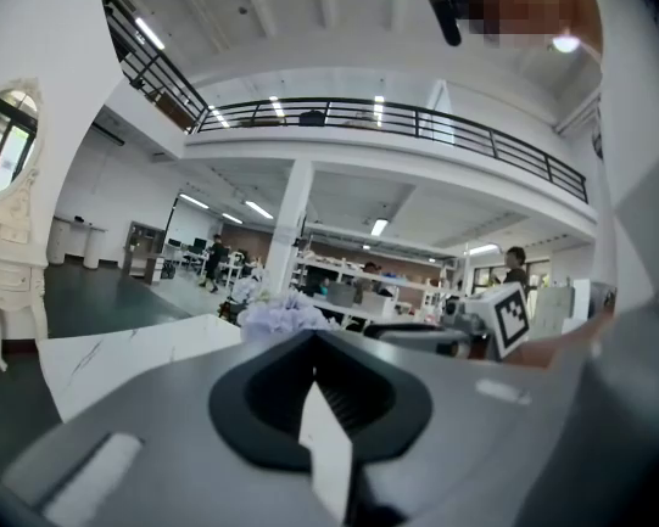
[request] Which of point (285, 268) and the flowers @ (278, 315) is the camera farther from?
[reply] Farther: point (285, 268)
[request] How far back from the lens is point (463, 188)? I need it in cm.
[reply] Maybe 196.7 cm.
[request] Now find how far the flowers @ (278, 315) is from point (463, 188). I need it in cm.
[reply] Around 269.1 cm.
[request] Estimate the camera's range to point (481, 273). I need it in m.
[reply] It's about 6.198 m away.
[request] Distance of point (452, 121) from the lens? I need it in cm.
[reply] It's about 229.5 cm away.
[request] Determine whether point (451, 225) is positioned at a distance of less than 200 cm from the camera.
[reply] No.
